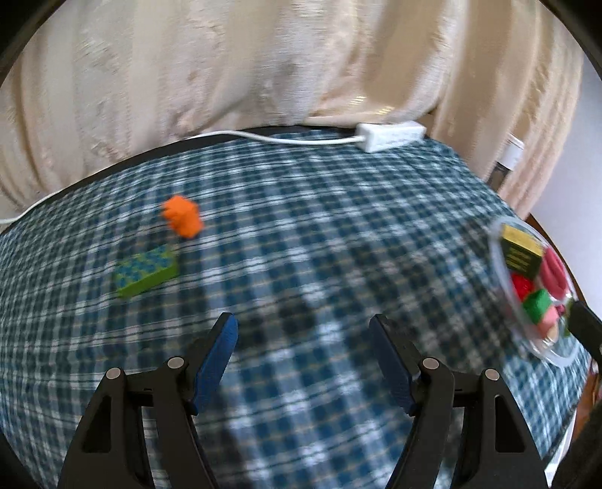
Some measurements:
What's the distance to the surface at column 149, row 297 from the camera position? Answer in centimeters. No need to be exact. Approx. 16 centimeters.
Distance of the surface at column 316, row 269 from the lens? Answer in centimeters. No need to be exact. Approx. 19 centimeters.
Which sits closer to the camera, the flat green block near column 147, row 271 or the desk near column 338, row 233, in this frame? The flat green block.
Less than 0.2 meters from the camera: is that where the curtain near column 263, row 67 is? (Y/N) N.
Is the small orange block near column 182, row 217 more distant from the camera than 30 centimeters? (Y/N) N.
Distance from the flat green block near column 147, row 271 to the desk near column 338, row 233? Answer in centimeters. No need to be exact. Approx. 18 centimeters.
